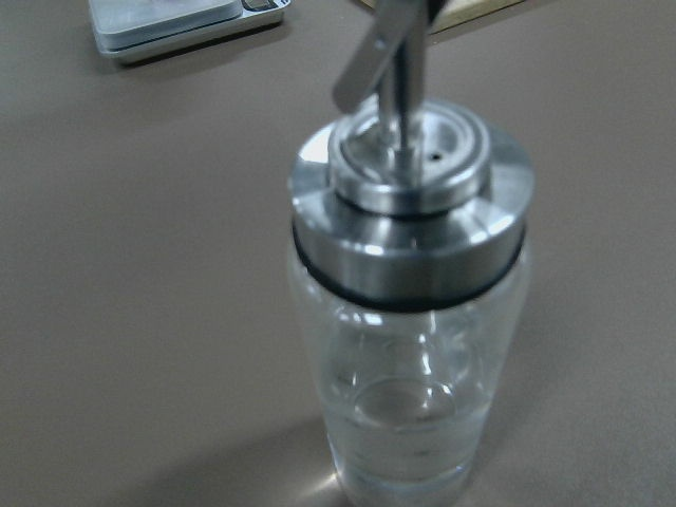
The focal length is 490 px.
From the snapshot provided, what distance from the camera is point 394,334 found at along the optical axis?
0.415 feet

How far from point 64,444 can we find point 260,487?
0.103 m

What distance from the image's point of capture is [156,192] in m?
0.360

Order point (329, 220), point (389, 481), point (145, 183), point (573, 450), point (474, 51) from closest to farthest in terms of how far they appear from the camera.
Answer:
point (329, 220), point (389, 481), point (573, 450), point (145, 183), point (474, 51)

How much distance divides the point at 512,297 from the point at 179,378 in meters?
0.180

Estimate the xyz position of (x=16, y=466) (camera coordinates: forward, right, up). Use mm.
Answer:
(234, -156, -104)

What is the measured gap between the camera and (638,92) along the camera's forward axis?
392 mm

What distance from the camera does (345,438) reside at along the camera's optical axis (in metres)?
0.164

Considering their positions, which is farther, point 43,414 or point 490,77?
point 490,77

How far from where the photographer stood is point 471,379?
15.7cm

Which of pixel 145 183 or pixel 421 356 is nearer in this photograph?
pixel 421 356

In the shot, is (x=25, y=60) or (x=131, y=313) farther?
(x=25, y=60)

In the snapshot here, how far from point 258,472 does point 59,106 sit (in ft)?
1.317

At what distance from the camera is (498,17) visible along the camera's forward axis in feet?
1.634

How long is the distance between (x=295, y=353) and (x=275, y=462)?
0.056m

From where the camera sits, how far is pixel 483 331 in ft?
0.490

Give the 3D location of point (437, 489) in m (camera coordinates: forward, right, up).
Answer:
(0.194, 0.039, -0.094)

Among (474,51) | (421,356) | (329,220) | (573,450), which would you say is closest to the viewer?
(329,220)

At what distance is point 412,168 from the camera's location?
10.8 centimetres

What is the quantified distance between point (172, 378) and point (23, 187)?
9.05 inches

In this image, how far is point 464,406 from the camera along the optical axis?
162 mm

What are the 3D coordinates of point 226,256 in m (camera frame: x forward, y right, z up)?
(0.312, -0.072, -0.003)

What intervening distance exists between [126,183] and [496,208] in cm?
32.6
